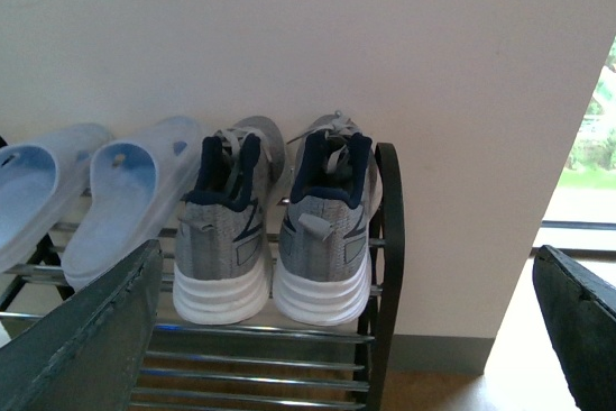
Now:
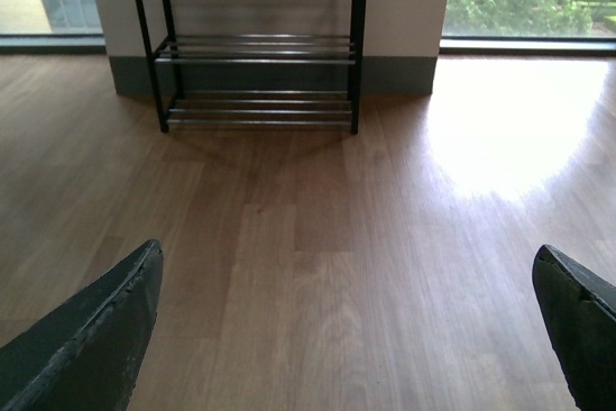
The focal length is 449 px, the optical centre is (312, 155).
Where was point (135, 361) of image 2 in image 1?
on the gripper
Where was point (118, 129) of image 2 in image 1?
hidden
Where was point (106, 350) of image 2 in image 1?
on the gripper
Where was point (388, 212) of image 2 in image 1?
hidden
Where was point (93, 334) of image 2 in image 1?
on the gripper
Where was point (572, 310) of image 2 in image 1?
on the gripper
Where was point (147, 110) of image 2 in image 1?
hidden
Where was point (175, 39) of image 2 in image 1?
hidden
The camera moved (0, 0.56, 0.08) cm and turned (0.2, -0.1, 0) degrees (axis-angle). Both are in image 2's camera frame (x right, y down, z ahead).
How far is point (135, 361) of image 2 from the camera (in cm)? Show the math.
Same point in image 1: it moves with the camera, so can't triangulate
Depth by eye ≈ 8.6 cm
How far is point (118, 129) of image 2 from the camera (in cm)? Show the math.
Same point in image 1: hidden, so can't triangulate
Depth by eye ≈ 119.3 cm
